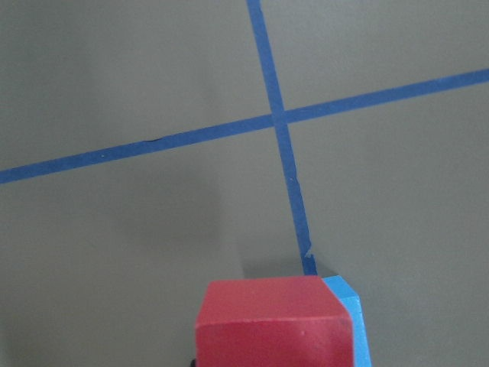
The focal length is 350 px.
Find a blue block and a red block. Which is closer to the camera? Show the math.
Blue block: at (348, 297), depth ≈ 22.0 cm
Red block: at (270, 321), depth ≈ 11.9 cm
Comparison: 11.9 < 22.0
Closer to the camera: red block
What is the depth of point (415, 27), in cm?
26.5
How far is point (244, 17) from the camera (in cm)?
26.6
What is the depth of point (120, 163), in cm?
26.8
